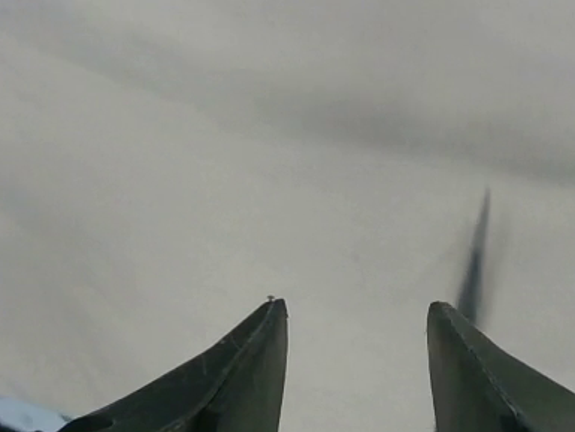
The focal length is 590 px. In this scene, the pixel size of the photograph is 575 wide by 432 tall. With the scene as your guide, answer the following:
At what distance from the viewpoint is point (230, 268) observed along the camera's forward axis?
28.1 cm

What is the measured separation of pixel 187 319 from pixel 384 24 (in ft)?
0.571

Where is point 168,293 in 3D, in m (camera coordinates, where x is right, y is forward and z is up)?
(-0.059, 0.302, -0.039)

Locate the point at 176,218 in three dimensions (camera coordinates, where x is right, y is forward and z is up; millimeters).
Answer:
(-50, 281, -2)

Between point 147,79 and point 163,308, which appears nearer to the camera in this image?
point 147,79

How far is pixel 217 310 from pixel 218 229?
45 millimetres

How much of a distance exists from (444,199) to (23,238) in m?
0.220

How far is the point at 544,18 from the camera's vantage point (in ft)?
0.632

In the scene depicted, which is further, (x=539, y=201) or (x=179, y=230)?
(x=179, y=230)

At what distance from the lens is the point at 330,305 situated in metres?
0.269

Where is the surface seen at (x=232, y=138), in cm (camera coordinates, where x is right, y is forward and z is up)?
(-2.3, 25.4, 3.2)

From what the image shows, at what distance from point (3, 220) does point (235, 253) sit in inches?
5.14

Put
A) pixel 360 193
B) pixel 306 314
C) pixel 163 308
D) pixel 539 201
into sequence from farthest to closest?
pixel 163 308
pixel 306 314
pixel 360 193
pixel 539 201

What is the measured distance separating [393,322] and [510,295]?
2.12 inches

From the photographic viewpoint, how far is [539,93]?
0.202 meters

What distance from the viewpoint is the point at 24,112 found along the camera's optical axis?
0.289m

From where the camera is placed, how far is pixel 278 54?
0.762 feet

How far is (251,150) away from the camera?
25.3 centimetres

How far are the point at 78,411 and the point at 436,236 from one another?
9.89 inches

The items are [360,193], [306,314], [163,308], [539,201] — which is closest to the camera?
[539,201]

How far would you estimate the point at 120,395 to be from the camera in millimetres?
345

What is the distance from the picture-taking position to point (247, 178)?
0.850 feet

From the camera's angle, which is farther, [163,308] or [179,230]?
[163,308]
